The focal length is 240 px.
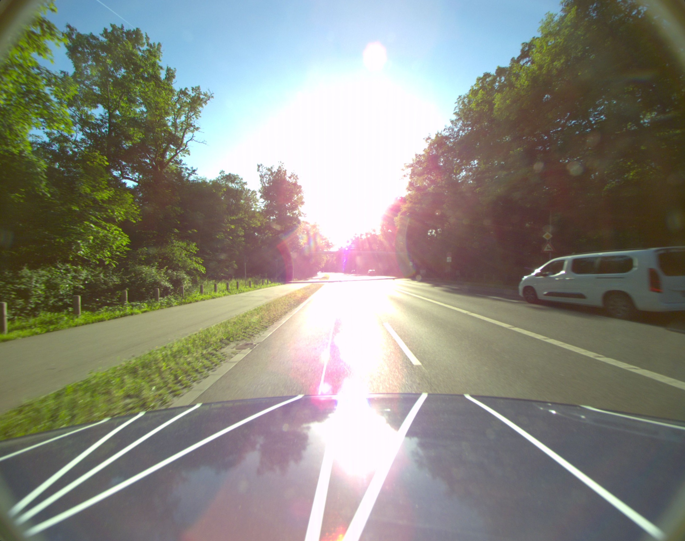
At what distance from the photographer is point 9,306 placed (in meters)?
6.54

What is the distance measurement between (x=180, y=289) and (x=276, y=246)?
3960cm

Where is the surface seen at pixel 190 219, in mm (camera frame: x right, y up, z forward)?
(-11869, 4136, 18596)

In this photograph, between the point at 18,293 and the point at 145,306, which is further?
the point at 145,306

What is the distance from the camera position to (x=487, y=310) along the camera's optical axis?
8876 millimetres

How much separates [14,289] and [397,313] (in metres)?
11.4

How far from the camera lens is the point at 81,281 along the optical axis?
28.5 ft

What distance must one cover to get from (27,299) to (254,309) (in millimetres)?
6518

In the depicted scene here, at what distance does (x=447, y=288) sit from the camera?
1861 centimetres

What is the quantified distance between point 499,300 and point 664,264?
6.25 m

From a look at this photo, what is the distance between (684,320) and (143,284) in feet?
56.3

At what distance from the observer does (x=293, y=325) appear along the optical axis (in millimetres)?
7694

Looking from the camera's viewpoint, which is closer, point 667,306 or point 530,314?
point 667,306

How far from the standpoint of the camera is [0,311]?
19.1 ft

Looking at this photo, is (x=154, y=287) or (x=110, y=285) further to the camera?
(x=154, y=287)

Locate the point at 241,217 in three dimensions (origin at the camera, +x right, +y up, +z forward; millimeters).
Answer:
(-20831, 11241, 48933)

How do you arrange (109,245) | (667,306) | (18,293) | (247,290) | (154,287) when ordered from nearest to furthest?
(667,306) → (18,293) → (109,245) → (154,287) → (247,290)

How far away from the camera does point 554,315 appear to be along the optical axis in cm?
776

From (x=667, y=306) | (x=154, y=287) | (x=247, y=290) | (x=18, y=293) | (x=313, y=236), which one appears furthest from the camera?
(x=313, y=236)

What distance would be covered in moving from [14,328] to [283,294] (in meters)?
11.7

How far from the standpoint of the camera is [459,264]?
47696 mm

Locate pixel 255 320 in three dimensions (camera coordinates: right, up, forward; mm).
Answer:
(-3053, -1625, 8350)

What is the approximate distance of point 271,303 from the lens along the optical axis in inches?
487
